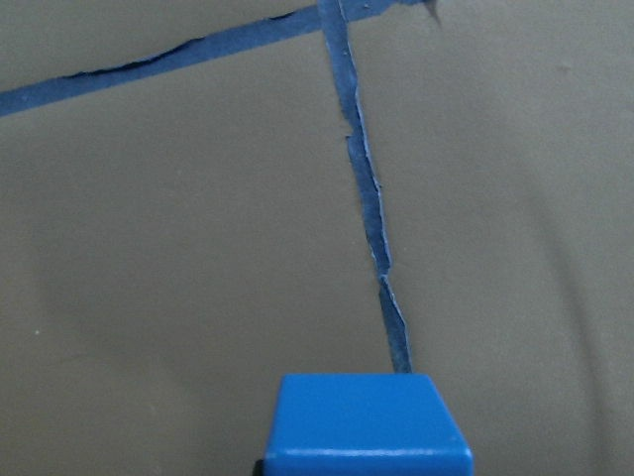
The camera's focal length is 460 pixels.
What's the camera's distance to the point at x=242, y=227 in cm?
18.9

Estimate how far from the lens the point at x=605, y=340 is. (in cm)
17.6

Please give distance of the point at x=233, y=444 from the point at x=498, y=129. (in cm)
16.8

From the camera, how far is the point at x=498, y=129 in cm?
17.5

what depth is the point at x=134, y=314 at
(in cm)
19.7

